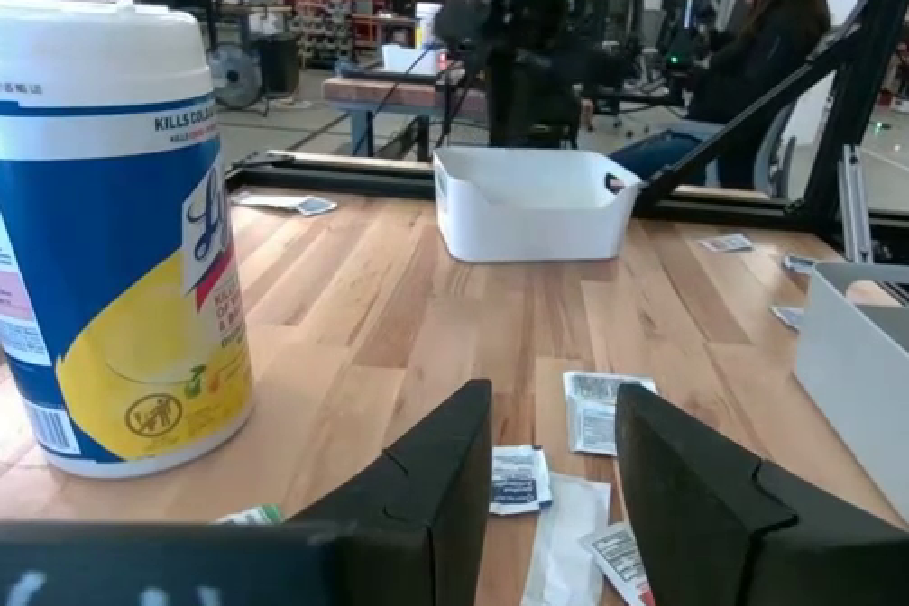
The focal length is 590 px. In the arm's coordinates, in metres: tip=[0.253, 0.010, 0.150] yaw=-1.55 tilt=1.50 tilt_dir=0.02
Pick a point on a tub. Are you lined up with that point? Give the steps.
Tub: at (92, 237)
Spot straight below the gripper: below the picture
Offset right in the picture ≈ -0.181 m
Offset up in the picture ≈ 0.135 m
Picture right, in the arm's axes = (cos(yaw), sin(yaw)) = (cos(-1.55), sin(-1.55)) = (0.021, -1.000)
Picture up, in the arm's axes = (-sin(yaw), cos(yaw)) = (1.000, 0.021)
Move = offset right · picture right + offset up · picture up = -0.181 · (0.021, -1.000) + 0.135 · (1.000, 0.021) = (0.131, 0.184) m
Goal = tip + move = (0.253, 0.010) + (0.131, 0.184) = (0.384, 0.194) m
Length of the move = √(0.131² + 0.184²) = 0.226 m
Lined up (within 0.02 m)? 0.226 ≥ 0.02, so no
